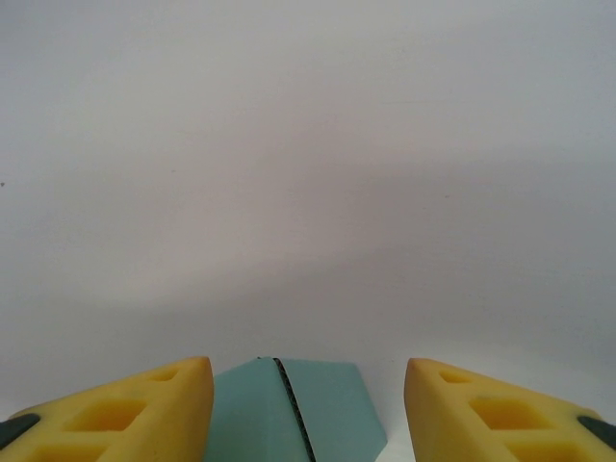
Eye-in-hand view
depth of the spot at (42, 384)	25.6 cm.
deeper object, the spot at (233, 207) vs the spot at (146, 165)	The spot at (146, 165).
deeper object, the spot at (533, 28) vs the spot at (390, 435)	The spot at (533, 28).
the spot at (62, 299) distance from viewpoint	27.7 cm.
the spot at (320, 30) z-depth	28.3 cm.
